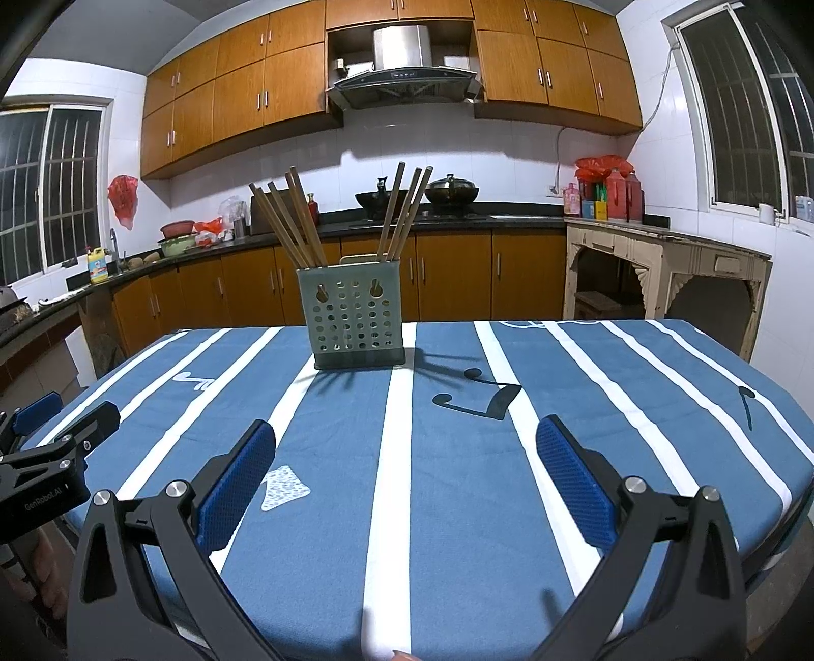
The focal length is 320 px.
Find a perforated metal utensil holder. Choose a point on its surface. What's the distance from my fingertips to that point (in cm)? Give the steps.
Where the fingertips would meet: pixel (409, 417), depth ≈ 12.9 cm
Perforated metal utensil holder: pixel (351, 301), depth ≈ 39.6 cm
Ahead = object depth - fingertip depth = 39.6 - 12.9 = 26.7 cm
Right of the fingertips ≈ -7.1 cm
Down from the fingertips ≈ -7.3 cm
Total distance = √(ahead² + right² + down²) = √(26.7² + (-7.1)² + (-7.3)²) = 28.6 cm
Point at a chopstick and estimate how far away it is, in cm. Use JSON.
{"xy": [269, 212], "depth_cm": 32.4}
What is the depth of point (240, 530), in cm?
18.0
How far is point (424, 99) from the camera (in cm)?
163.3
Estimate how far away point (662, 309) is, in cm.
73.6
